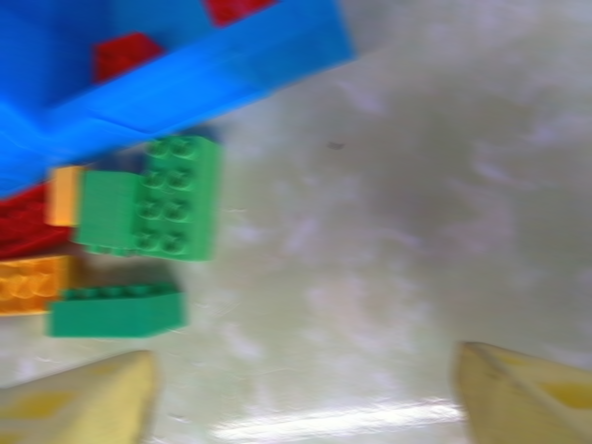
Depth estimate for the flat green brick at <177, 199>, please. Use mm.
182
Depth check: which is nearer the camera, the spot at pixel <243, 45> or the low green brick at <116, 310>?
spot at pixel <243, 45>
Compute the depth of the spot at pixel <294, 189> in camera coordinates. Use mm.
183
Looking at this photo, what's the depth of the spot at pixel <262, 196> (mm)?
189
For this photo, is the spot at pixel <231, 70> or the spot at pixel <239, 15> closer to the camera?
spot at pixel <231, 70>
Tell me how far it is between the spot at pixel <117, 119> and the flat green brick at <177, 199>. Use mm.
45
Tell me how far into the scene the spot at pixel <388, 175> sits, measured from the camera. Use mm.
169
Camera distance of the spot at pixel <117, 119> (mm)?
164
